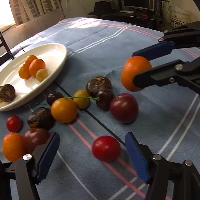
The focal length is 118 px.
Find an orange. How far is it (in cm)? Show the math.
Position in the image: (64, 109)
Endpoints: (50, 110), (77, 110)
Span in pixels = 77 − 50 = 27 px
Actual span ≈ 3.8 cm
Distance from the camera = focal length × actual span / span in pixels = 118 × 3.8 / 27 = 16.6 cm
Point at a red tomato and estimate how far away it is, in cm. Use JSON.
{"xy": [106, 150], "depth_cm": 11.4}
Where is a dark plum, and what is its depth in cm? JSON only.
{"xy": [123, 108], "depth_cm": 13.6}
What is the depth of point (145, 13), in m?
0.751
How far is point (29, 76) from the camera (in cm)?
26.4
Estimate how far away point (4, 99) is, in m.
0.203
